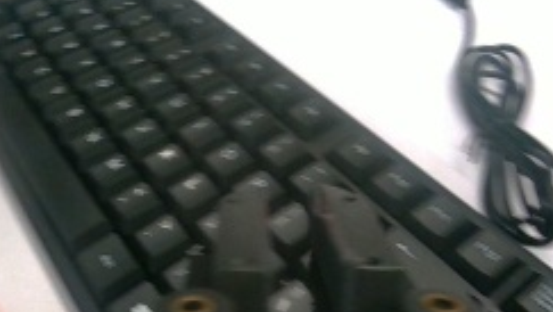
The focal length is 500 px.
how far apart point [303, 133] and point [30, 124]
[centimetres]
11.6 cm
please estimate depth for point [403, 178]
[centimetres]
17.9 cm
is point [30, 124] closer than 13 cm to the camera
no
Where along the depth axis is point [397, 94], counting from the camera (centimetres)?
24.8 cm
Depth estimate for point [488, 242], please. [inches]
6.4 in
